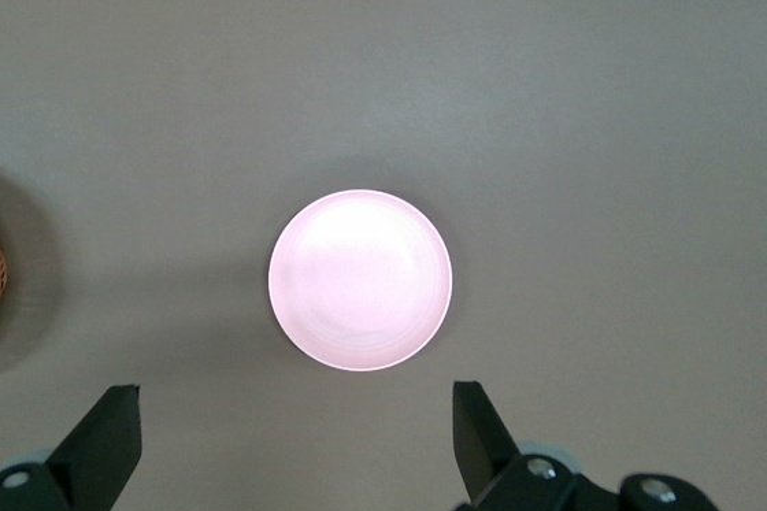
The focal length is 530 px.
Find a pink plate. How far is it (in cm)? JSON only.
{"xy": [360, 262], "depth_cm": 58.5}
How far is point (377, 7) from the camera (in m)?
0.576
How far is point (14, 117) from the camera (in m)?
0.595
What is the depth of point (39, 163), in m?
0.597
